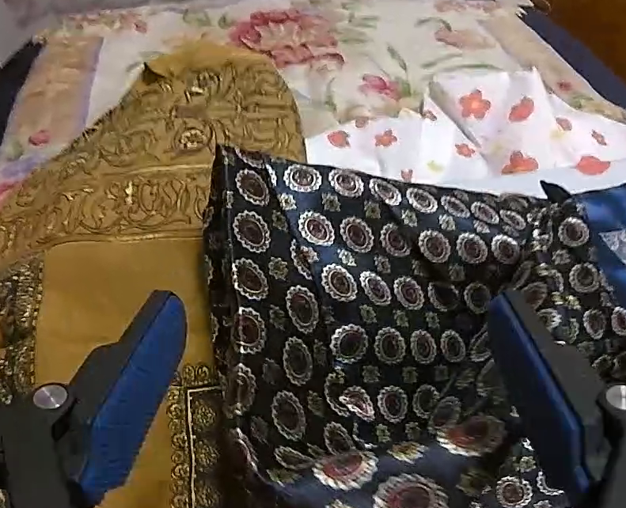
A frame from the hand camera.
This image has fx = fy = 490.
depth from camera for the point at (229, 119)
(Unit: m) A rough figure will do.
0.23 m
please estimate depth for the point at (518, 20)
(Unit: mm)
1144 mm
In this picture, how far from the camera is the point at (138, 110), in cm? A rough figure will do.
24 cm
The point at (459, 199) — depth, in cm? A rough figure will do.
22 cm
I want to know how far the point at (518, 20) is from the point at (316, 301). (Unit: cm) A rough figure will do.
130 cm
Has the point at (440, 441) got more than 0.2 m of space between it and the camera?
nope
